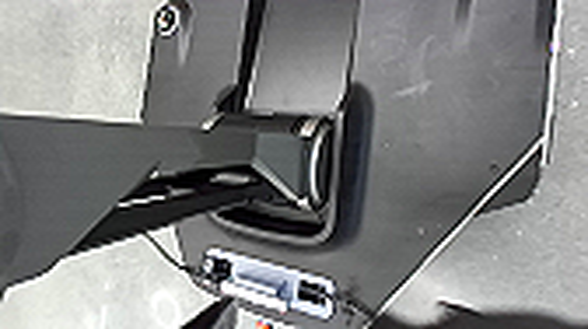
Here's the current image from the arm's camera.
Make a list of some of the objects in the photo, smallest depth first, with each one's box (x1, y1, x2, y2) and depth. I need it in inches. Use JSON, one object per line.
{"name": "dark gray metal panel", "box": [0, 116, 252, 287], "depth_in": 6.3}
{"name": "dark gray metal panel", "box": [178, 0, 550, 312], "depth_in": 15.1}
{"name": "dark gray metal panel", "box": [248, 0, 360, 116], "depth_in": 20.4}
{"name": "dark gray metal panel", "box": [144, 0, 248, 126], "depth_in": 22.9}

